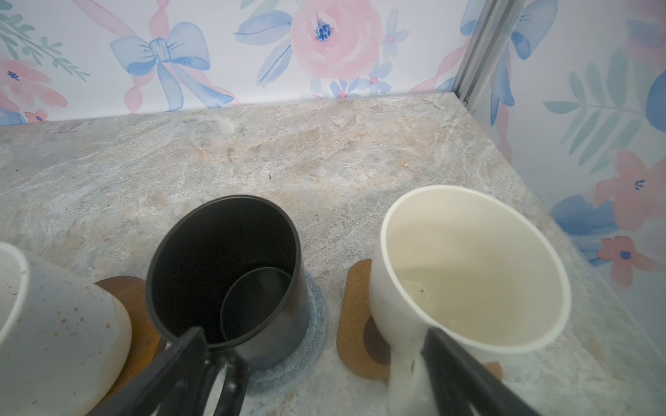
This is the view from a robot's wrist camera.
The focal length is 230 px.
[request] Which direction and how far sideways to align the fingertips with the blue-grey coaster at <316, 313> in mm? Answer in JSON. Count right as positive.
[reply] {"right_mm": 3}
[request] Measured only along the gripper's pointing direction, how far away from the fingertips is the blue-grey coaster at <316, 313> in mm? Answer in JSON.
[reply] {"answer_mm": 78}
[request] How far is the paw-shaped coaster at <355, 316> beyond where the jaws currently end, along the gripper axis in mm? Answer in JSON.
[reply] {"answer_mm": 74}
[request] How far forward along the gripper's axis does the speckled cup at <54, 324> sit relative to the gripper's fingertips in mm? Answer in JSON.
[reply] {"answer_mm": 26}
[request] L/R offset to the speckled cup at <54, 324> from the tips in mm? Answer in JSON. Count right as positive.
[reply] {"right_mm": -141}
[request] Which direction, left or right, aligns the end effector with the paw-shaped coaster at <355, 316>? Answer in JSON.
[reply] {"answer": "right"}
[request] Figure out the distance from the fingertips to the black cup at <223, 259>. In mm, please. Answer in JSON.
[reply] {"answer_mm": 104}
